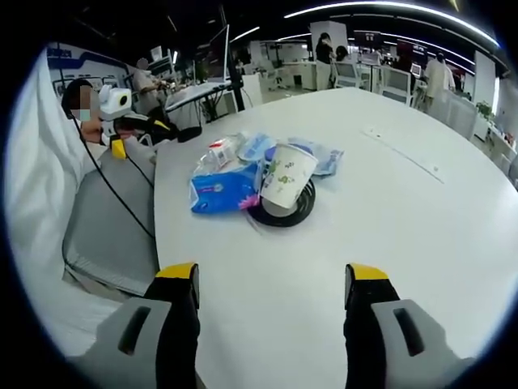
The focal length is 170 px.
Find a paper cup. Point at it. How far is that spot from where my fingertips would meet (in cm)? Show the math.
Where the fingertips would meet: pixel (282, 258), depth ≈ 12.8 cm
Paper cup: pixel (292, 166), depth ≈ 22.6 cm
Ahead = object depth - fingertip depth = 22.6 - 12.8 = 9.8 cm
Right of the fingertips ≈ 2.1 cm
Down from the fingertips ≈ -8.5 cm
Distance = √(ahead² + right² + down²) = √(9.8² + 2.1² + (-8.5)²) = 13.1 cm
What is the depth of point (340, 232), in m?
0.226
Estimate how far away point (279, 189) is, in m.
0.231
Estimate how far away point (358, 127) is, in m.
0.450
